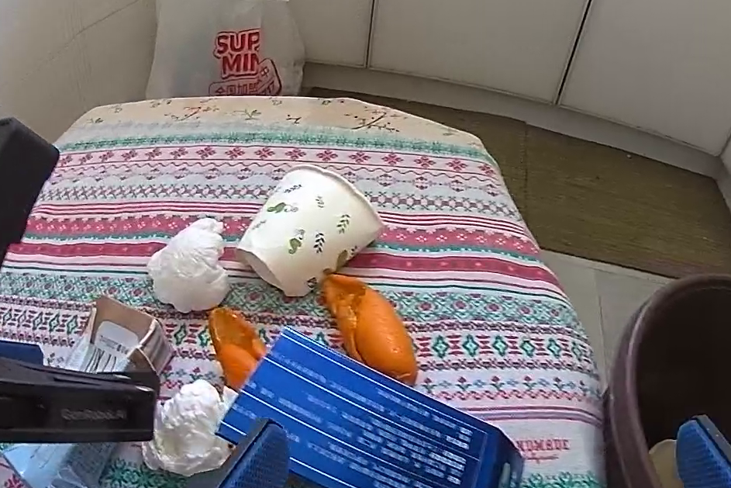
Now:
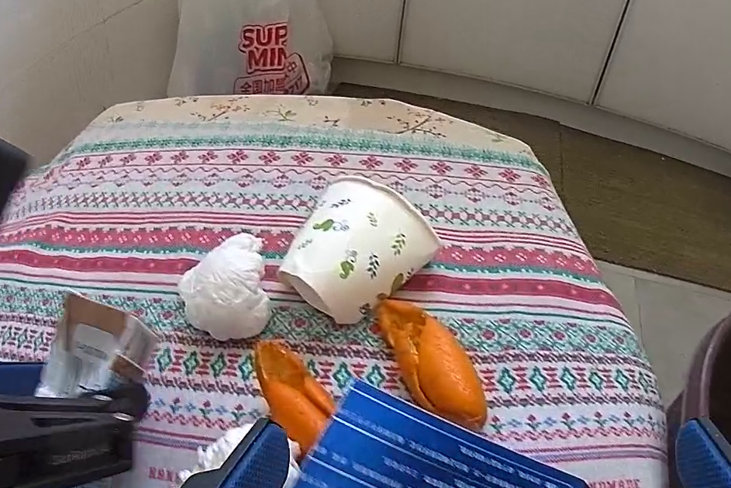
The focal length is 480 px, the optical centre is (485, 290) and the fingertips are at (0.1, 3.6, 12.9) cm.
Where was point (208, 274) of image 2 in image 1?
[173, 252]
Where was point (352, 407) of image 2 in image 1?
[281, 350]
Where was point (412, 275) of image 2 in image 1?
[356, 252]
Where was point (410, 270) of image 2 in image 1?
[354, 247]
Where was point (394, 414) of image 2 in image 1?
[321, 359]
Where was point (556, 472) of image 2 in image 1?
[471, 420]
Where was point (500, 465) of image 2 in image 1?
[415, 409]
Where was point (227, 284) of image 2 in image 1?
[189, 260]
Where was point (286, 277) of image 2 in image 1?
[242, 255]
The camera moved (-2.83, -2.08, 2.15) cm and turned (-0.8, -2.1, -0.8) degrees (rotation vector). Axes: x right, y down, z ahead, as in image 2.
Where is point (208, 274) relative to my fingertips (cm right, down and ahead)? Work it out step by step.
In image 1: (173, 252)
Lens distortion: too large to triangulate
Estimated depth ≈ 23.4 cm
Right of the camera ≈ -15.4 cm
Down from the camera ≈ -0.9 cm
From the fingertips = (right, down, depth) − fingertips = (-15.4, -0.9, 23.4) − (0.1, 3.6, 12.9) = (-15.5, -4.5, 10.5) cm
Between the fingers? no
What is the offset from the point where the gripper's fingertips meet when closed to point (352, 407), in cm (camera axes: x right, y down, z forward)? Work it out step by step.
In image 1: (281, 350)
Lens distortion: noticeable, but triangulation still works here
With the camera's turn undone = (281, 350) rotated by (0.8, 2.1, 0.8) degrees = (301, 340)
Shift in y = 340 − 407 = -67 px
Pixels from centre = 340 − 290 = 50 px
Depth = (focal length × move down − pixels from centre × move ahead) ÷ shift = (480 × (-2.08) − 50 × 2.15) ÷ (-67) = (-998.4 − 107.5) ÷ (-67) = -1105.9 ÷ (-67) = 16.5 cm
Right of the camera ≈ -4.9 cm
Down from the camera ≈ 4.2 cm
From the fingertips = (right, down, depth) − fingertips = (-4.9, 4.2, 16.5) − (0.1, 3.6, 12.9) = (-5.0, 0.6, 3.6) cm
Between the fingers? no
